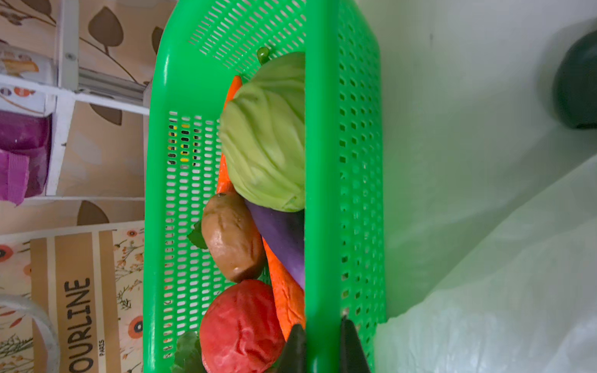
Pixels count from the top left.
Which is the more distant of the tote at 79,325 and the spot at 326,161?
I think the tote at 79,325.
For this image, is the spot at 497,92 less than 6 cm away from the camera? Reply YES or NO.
NO.
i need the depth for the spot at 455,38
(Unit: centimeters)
Looks like 15.6 cm.
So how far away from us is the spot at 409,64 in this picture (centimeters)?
The depth is 17.8 cm.
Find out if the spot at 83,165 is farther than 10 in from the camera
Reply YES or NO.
YES.
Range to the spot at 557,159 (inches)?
Around 4.6 in.
